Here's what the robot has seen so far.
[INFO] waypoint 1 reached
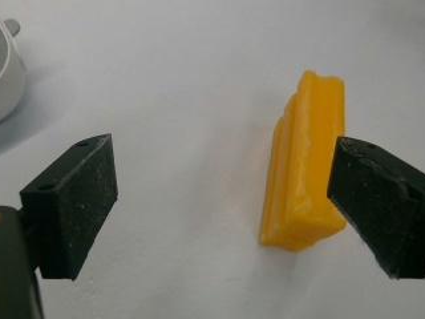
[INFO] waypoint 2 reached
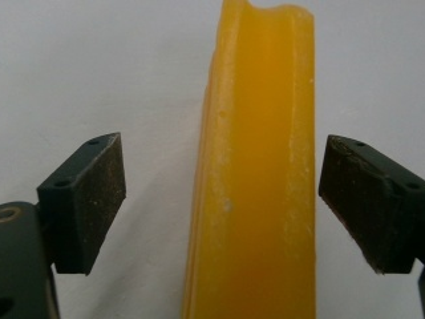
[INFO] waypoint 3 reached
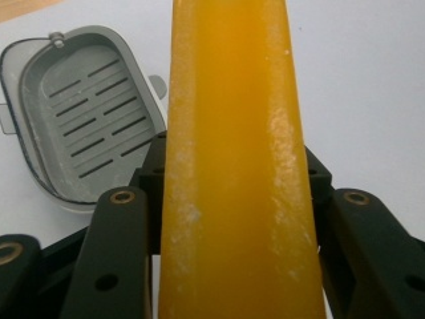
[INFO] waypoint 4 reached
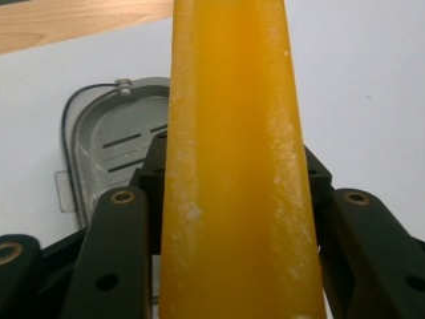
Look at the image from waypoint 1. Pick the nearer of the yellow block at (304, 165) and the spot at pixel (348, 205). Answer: The spot at pixel (348, 205).
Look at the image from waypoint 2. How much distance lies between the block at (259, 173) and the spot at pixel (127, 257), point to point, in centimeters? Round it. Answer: 9 centimetres.
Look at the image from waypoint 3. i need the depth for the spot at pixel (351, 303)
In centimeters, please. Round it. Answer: 6 centimetres.
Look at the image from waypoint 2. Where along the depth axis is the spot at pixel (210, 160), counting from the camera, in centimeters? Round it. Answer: 7 centimetres.
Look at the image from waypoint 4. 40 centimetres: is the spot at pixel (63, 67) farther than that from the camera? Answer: No.
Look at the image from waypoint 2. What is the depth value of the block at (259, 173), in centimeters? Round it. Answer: 7 centimetres.
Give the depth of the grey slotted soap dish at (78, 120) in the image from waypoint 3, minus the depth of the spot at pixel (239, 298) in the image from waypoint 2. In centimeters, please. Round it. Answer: 13 centimetres.
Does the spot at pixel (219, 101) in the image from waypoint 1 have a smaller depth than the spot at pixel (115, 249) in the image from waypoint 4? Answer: No.
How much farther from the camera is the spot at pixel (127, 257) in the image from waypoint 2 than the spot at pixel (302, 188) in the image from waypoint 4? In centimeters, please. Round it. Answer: 5 centimetres.
